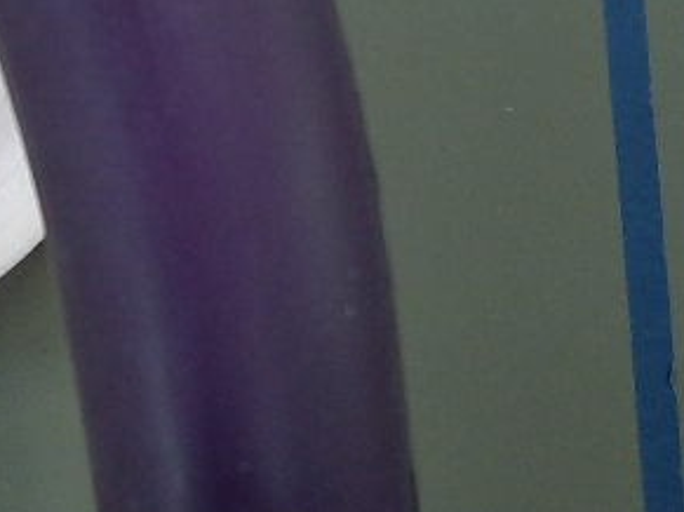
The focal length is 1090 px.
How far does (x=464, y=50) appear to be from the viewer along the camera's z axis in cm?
30.0

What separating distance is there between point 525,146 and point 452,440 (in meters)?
0.082

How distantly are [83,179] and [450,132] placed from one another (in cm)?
20.4

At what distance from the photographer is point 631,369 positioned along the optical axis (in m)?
0.300

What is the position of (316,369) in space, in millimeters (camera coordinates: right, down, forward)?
(-3, 12, 113)

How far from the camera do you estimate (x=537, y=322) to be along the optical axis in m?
0.301

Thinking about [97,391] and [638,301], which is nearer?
[97,391]

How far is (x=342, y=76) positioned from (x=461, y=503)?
0.209m

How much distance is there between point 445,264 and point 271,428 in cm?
19.6

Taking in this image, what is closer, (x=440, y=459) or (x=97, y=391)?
(x=97, y=391)

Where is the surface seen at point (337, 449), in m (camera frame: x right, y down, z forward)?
(-0.001, 0.020, 0.116)

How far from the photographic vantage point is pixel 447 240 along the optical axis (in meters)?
0.303

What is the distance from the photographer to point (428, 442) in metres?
0.305

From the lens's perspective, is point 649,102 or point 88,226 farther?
point 649,102

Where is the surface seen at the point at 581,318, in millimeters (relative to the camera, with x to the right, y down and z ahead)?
(63, 16, 301)

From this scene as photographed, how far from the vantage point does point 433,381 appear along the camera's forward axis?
304 mm

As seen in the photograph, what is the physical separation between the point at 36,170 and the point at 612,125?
214 millimetres

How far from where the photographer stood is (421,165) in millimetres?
302

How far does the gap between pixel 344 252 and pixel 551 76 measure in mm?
197

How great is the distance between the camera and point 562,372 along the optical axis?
0.989ft

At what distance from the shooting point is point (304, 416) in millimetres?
112
